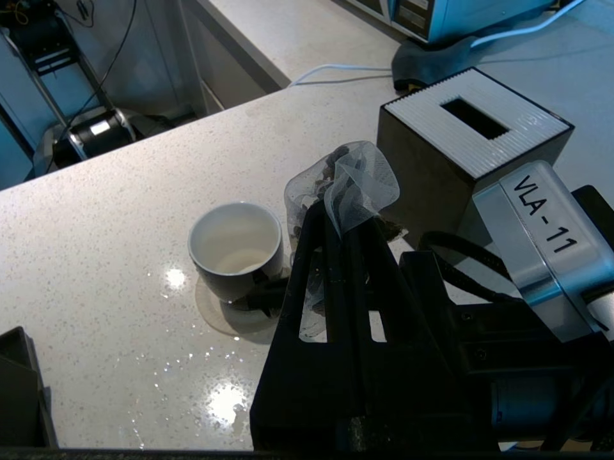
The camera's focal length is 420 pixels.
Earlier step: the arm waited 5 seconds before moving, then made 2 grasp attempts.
Range to the cup seen at (236, 245)?
approx. 43.6 centimeters

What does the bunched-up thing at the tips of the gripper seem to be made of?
It seems to be made of a thin, see-through mesh fabric.

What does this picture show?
A black gripper is at a piece of sheer mesh material beside a cup on a speckled light countertop.

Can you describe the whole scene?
A black robot gripper reaches over a pale speckled counter, with sheer mesh material at its tips and a cup with a white inside next to it. A box with a ridged top and a slot stands to the right, near a device labelled VLA-11. Cables and other equipment can be seen in the background.

Compute the norm of the vector from the spot seen at (350, 176) to the spot at pixel (27, 407).
approx. 39.8 centimeters

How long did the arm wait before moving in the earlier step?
5 seconds

